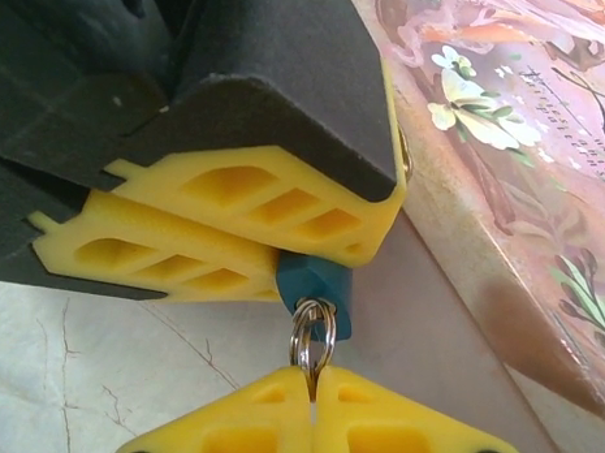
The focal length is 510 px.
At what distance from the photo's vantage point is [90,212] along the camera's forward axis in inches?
2.69

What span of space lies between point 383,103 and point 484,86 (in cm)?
6.0

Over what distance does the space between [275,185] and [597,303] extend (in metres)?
0.07

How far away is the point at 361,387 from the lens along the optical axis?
8.2cm

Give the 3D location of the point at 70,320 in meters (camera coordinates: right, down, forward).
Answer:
(-0.066, 0.027, 0.146)

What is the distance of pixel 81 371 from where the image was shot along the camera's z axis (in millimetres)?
139

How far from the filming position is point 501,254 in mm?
95

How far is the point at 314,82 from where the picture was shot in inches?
2.33

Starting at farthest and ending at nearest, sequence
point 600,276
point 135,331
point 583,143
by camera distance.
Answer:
point 135,331, point 583,143, point 600,276

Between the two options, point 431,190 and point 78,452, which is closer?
point 431,190

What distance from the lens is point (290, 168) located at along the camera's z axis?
0.06 m

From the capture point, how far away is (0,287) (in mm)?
144

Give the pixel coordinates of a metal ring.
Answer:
(312, 336)

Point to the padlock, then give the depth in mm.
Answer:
[311,279], 96 mm

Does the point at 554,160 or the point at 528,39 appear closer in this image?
the point at 554,160

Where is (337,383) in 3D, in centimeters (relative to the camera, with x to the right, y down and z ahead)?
(0.6, 2.5, 8.4)

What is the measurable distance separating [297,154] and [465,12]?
0.367 feet

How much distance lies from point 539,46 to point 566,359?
0.10 metres

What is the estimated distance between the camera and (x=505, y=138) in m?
0.12
